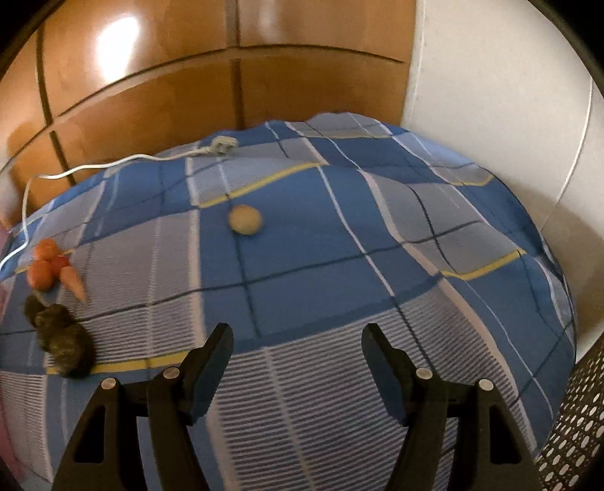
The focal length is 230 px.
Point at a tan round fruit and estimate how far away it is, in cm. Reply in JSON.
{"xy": [244, 219], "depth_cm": 18.3}
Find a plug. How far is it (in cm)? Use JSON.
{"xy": [223, 145], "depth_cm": 28.0}
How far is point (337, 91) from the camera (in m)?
0.38
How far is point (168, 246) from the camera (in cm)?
18.6
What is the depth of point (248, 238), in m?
0.19
